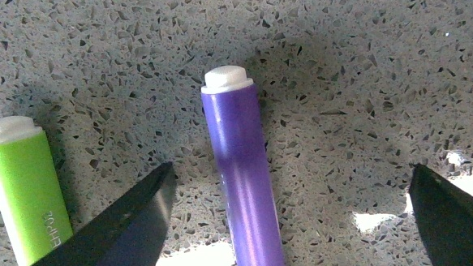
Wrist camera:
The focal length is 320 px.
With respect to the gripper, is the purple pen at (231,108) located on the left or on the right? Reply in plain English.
From the hand's current position, the purple pen at (231,108) is to the left.

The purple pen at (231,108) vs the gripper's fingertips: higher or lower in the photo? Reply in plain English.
The purple pen at (231,108) is higher in the photo.

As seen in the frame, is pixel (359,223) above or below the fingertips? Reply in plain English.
In the frame, pixel (359,223) is below the fingertips.

